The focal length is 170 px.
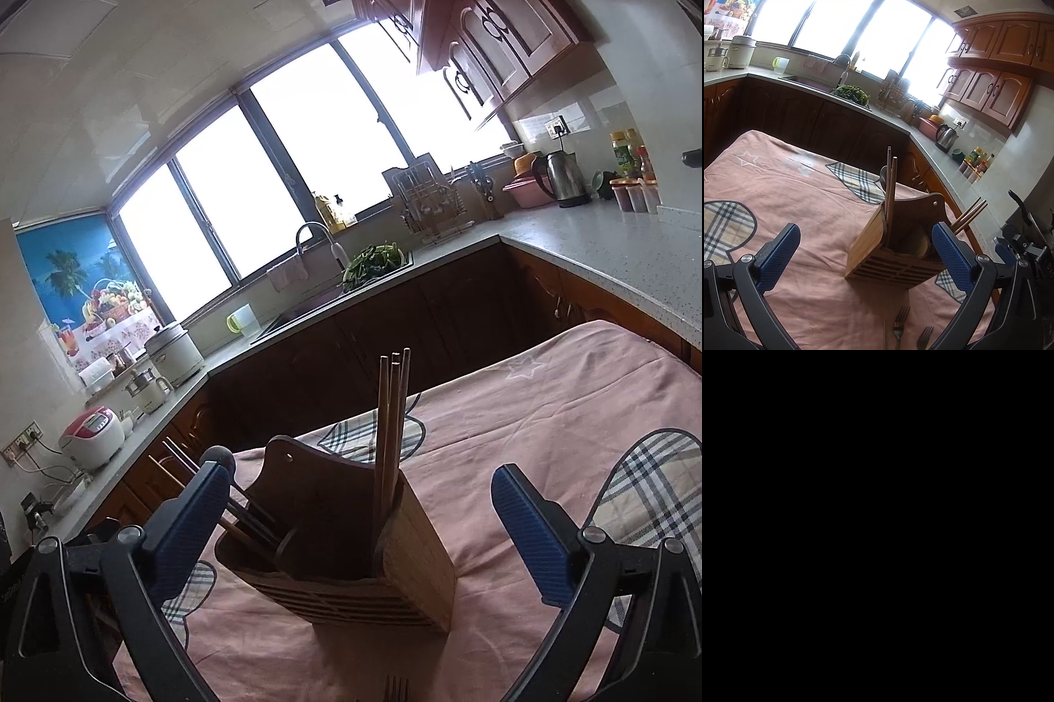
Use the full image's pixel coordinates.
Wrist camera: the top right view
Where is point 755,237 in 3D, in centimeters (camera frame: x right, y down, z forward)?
(-19.7, 10.2, 20.0)

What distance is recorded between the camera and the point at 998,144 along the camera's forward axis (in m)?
1.058

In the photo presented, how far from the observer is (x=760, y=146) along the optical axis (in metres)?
0.370

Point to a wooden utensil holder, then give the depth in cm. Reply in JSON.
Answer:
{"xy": [894, 253], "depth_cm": 19.8}

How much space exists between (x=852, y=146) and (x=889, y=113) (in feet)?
1.805

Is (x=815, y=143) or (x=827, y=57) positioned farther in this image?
(x=827, y=57)

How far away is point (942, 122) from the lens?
162.1 centimetres

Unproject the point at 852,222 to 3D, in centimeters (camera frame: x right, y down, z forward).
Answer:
(-5.7, 10.4, 34.5)

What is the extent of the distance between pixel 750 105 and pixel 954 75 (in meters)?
1.877

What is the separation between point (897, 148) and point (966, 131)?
74.8 cm

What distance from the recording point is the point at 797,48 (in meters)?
1.278

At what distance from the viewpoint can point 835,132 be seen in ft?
4.013

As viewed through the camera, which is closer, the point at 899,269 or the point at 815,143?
the point at 899,269

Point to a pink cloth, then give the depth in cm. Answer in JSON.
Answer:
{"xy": [765, 194], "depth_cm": 27.6}

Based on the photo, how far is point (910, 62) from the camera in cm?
160.6

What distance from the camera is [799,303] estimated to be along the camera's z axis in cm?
16.2

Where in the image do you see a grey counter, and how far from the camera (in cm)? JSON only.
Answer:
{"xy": [799, 87], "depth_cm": 96.5}

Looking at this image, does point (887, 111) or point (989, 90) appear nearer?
point (989, 90)

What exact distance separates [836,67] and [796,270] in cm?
168.8

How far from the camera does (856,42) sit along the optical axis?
1.378 m
